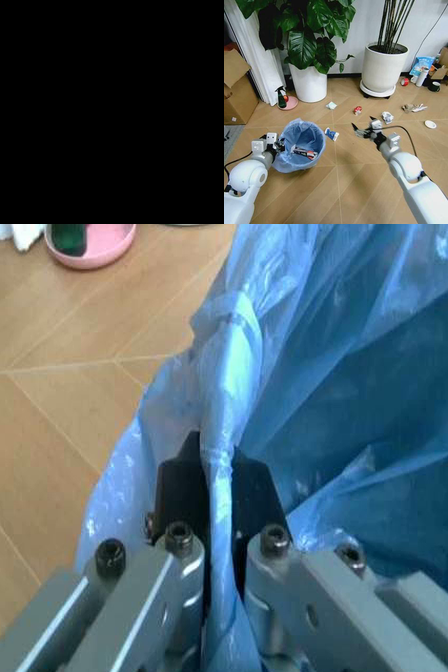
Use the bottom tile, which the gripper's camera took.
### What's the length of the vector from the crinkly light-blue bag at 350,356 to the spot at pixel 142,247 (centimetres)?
68.1cm

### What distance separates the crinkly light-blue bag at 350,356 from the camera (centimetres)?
20.3cm

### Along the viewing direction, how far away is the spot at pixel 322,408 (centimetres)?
23.0cm

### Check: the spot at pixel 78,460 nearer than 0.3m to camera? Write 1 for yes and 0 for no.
0

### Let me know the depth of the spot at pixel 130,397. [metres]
0.564m

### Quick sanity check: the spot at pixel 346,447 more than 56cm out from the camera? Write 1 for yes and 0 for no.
0

